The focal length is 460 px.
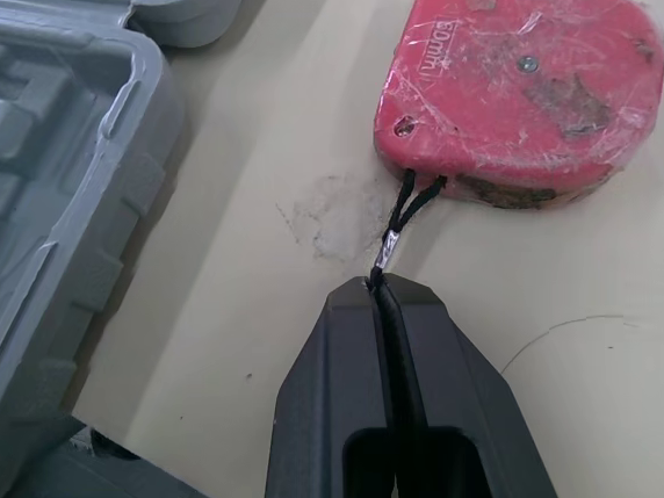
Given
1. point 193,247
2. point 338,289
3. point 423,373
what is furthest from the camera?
point 193,247

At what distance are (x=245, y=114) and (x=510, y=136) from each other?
6.6 cm

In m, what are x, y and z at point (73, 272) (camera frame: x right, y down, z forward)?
(-0.051, 0.005, 0.089)

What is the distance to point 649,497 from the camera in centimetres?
8.3

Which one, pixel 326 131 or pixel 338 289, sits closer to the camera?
pixel 338 289

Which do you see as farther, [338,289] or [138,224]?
[138,224]

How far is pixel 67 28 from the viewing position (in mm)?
115

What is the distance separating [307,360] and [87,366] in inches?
2.48

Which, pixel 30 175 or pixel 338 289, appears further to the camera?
pixel 30 175

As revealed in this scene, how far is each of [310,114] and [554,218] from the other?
0.06 metres

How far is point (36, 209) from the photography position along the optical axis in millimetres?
112

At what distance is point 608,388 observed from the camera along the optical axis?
0.297 feet

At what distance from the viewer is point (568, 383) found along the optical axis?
0.09m

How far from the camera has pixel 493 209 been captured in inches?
4.19

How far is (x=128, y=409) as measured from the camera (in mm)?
98

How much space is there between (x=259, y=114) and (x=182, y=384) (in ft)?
0.23

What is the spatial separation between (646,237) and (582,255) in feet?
0.05

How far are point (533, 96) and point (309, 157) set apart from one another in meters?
0.05

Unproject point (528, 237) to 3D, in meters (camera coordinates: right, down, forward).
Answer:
(0.044, -0.003, 0.103)

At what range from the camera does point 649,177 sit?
0.10 m

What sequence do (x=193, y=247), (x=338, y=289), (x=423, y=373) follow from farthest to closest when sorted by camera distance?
(x=193, y=247), (x=338, y=289), (x=423, y=373)

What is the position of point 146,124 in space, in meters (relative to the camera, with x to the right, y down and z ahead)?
(-0.041, -0.027, 0.100)

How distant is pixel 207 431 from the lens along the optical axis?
9.3 cm
